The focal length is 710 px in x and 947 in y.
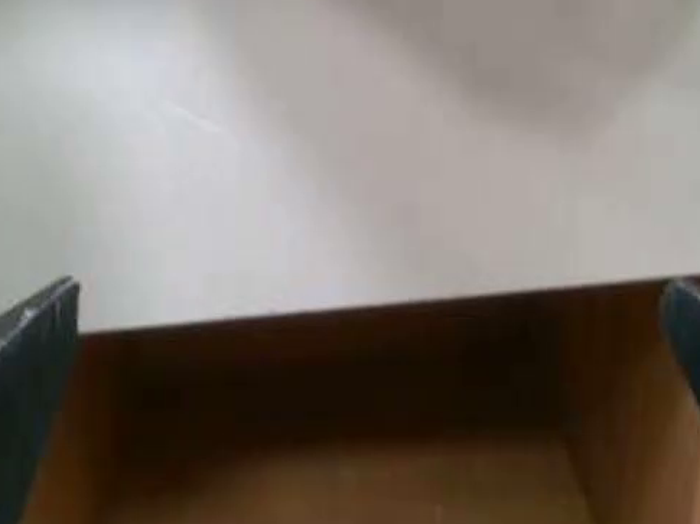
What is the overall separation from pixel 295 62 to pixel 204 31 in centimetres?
3.4

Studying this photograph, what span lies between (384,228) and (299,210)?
0.113 ft

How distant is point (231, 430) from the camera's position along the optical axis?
570mm

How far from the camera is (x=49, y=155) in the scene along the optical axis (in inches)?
10.25

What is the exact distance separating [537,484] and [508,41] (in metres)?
0.326

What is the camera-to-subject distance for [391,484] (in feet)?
1.719

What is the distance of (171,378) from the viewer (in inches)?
24.39

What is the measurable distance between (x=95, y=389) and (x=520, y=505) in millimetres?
321

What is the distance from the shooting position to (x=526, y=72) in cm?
26.3

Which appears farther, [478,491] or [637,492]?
[478,491]

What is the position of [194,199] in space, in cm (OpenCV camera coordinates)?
(-6.2, -1.8, 27.0)

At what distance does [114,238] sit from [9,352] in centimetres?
18.6

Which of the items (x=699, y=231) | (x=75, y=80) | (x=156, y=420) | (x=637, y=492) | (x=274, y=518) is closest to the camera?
(x=75, y=80)

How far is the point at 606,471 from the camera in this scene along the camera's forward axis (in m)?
0.465

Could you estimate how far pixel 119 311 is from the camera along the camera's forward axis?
0.938 feet

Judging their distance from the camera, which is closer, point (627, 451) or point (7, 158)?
point (7, 158)

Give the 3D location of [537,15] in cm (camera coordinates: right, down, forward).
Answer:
(6.6, -6.6, 25.5)

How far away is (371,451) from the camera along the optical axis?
549 millimetres

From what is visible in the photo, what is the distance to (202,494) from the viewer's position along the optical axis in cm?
52.2

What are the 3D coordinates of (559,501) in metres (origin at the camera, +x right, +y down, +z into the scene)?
(0.147, 0.128, 0.505)

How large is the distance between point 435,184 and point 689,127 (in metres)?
0.098

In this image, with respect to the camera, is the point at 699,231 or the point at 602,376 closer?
the point at 699,231

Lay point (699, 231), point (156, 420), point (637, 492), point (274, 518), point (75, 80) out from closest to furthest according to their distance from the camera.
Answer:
point (75, 80) → point (699, 231) → point (637, 492) → point (274, 518) → point (156, 420)
